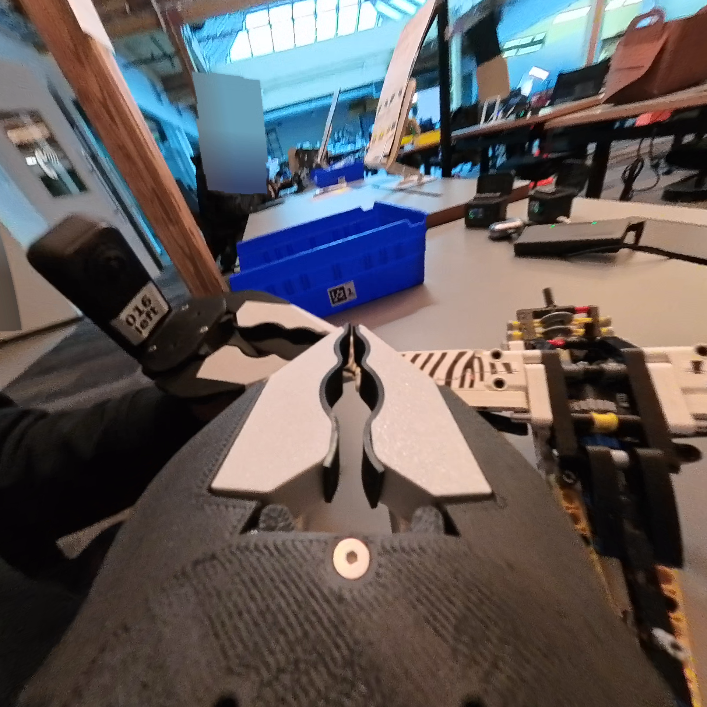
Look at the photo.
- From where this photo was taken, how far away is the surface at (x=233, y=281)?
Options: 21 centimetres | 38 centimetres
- 38 centimetres
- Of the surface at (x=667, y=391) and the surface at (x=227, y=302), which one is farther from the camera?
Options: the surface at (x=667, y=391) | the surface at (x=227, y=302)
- the surface at (x=227, y=302)
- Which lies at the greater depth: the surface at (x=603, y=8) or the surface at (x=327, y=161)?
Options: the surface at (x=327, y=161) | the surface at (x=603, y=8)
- the surface at (x=603, y=8)
